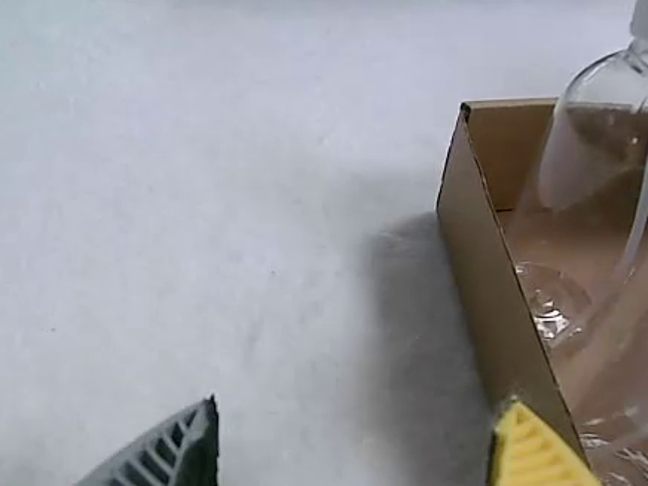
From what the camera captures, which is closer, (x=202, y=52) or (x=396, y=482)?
(x=396, y=482)

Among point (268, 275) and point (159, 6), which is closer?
point (268, 275)

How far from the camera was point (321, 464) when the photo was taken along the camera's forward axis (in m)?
0.227

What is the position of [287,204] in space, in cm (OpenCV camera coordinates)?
(-1.7, -1.8, 31.0)

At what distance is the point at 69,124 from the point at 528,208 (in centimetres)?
23.4

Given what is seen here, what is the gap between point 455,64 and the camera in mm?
387

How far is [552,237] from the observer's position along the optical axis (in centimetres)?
23.1

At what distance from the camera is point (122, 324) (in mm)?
262

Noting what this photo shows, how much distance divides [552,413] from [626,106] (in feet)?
0.284

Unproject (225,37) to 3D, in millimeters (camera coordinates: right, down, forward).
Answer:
(-59, -121, 401)

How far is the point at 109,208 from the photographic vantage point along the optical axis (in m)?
0.305

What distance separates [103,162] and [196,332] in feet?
0.376

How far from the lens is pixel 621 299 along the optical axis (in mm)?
277

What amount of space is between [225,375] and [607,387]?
137mm

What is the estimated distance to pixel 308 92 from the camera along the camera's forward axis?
1.206 ft

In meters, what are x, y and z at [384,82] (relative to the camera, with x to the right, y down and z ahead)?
(0.032, -0.087, 0.375)

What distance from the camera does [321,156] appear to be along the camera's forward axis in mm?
333

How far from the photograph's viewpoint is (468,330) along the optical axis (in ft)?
0.879

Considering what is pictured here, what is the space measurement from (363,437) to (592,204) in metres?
0.106

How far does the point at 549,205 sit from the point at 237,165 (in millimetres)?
157

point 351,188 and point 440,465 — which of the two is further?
point 351,188
